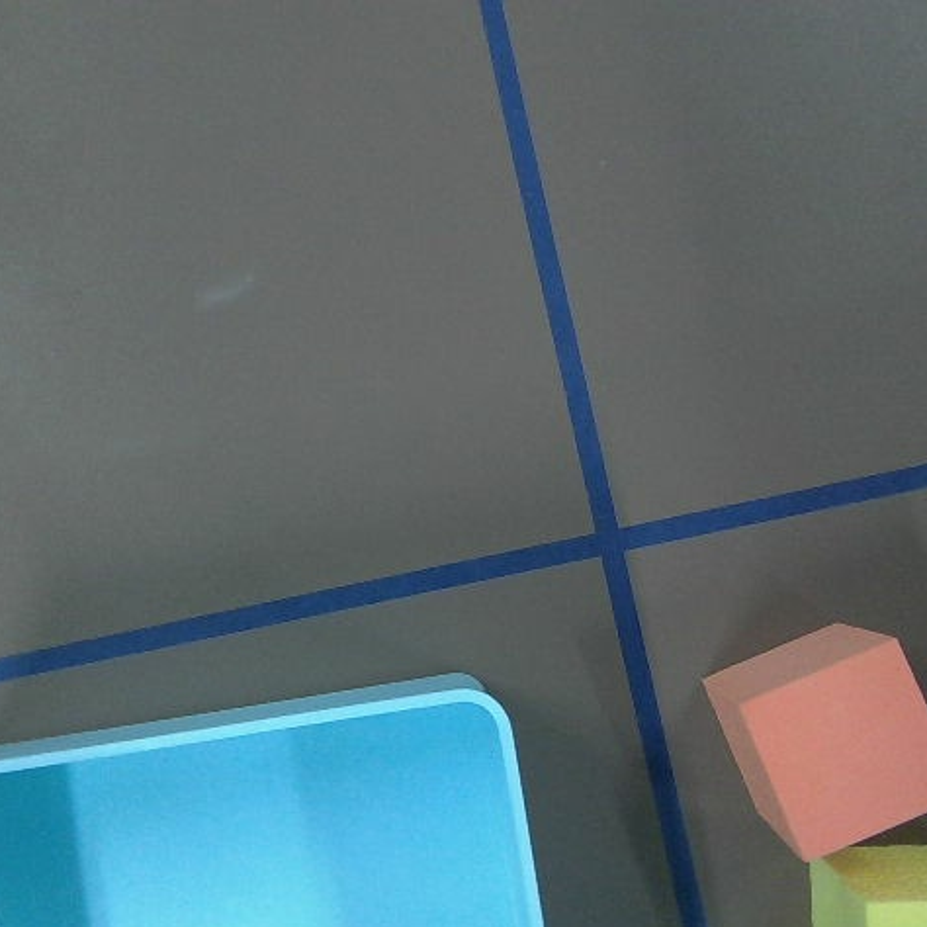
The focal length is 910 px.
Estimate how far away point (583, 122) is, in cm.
40.5
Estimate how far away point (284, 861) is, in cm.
38.8
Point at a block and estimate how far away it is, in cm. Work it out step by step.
Position in the image: (830, 728)
Edges: (792, 642), (874, 834)
Span in pixels = sqrt((874 - 792)^2 + (834 - 642)^2) = 209 px
Real span: about 7.9 cm
Distance from the camera = focal length * real span / span in pixels = 910 * 7.9 / 209 = 34.4 cm
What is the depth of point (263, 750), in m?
0.392
